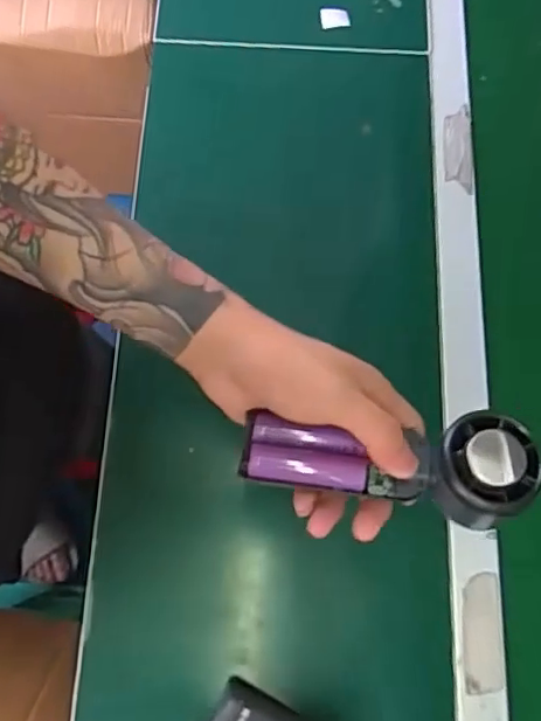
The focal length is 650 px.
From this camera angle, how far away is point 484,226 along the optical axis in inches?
26.06

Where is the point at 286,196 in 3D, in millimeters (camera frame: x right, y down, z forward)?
(22, -223, 857)

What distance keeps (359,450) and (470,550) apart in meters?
0.25

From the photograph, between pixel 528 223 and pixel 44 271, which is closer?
pixel 44 271

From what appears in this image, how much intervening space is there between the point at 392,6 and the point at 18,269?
54.4 centimetres

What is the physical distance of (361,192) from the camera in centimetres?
83.9

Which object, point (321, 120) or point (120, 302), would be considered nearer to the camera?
point (120, 302)

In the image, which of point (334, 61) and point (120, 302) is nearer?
point (120, 302)

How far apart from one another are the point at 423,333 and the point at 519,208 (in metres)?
0.32

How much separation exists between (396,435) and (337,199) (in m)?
0.56

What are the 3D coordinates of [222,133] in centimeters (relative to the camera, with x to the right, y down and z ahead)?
(-6.0, -28.8, 79.4)

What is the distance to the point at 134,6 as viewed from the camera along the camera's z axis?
89.8cm

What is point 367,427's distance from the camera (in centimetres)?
35.7

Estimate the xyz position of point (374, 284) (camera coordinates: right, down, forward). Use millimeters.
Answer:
(149, -113, 930)

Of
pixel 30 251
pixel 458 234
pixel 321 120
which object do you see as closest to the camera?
pixel 30 251

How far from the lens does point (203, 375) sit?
0.38m

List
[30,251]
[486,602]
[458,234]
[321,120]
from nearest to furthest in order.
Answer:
[30,251]
[486,602]
[458,234]
[321,120]

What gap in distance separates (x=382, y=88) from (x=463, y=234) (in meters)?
0.21

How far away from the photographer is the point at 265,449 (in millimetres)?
383

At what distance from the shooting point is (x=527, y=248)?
0.64 m

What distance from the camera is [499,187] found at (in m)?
0.67

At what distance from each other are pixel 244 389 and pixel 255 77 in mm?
484

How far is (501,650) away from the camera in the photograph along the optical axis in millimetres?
567
